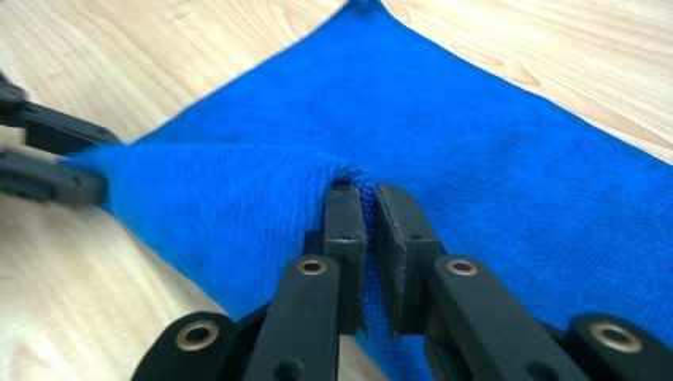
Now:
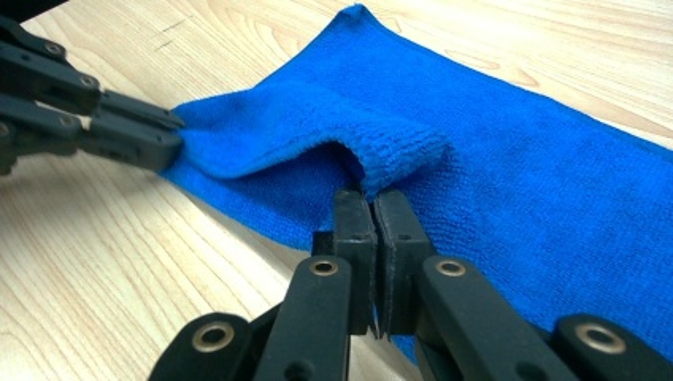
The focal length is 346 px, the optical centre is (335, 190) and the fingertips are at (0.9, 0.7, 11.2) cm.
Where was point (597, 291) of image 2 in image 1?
[567, 282]
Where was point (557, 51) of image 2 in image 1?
[561, 54]
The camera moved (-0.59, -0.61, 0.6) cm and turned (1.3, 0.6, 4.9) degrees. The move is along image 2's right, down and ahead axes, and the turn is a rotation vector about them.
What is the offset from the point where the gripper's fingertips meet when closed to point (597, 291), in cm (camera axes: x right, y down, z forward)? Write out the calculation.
Same point in image 1: (567, 282)
Lens distortion: small
With the camera's turn undone = (567, 282) rotated by (-1.3, -0.6, -4.9) degrees = (570, 270)
Parallax in x = 570 - 597 = -27 px
Pixels from centre = 570 - 335 = 235 px
Depth = (focal length · move right - pixels from centre · move ahead) / parallax = (346 · (-0.59) - 235 · 0.6) / (-27) = (-204.14 - 141) / (-27) = -345.14 / (-27) = 12.8 cm
Right of the camera = (x - centre x) · depth / focal length = (597 - 335) · 12.8 / 346 = 9.7 cm
Down from the camera = (y - centre y) · depth / focal length = (291 - 190) · 12.8 / 346 = 3.7 cm
From the fingertips = (right, down, depth) - fingertips = (9.7, 3.7, 12.8) - (0.9, 0.7, 11.2) = (8.8, 3.0, 1.6) cm
Between the fingers? no
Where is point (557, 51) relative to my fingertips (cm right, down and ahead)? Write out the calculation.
Same point in image 1: (561, 54)
Lens distortion: small
With the camera's turn undone = (561, 54) rotated by (-1.3, -0.6, -4.9) degrees = (542, 46)
Parallax in x = 542 - 557 = -15 px
Pixels from centre = 542 - 335 = 207 px
Depth = (focal length · move right - pixels from centre · move ahead) / parallax = (346 · (-0.59) - 207 · 0.6) / (-15) = (-204.14 - 124.2) / (-15) = -328.34 / (-15) = 21.9 cm
Right of the camera ≈ 14.2 cm
Down from the camera ≈ -8.9 cm
From the fingertips = (right, down, depth) - fingertips = (14.2, -8.9, 21.9) - (0.9, 0.7, 11.2) = (13.3, -9.6, 10.7) cm
Between the fingers? no
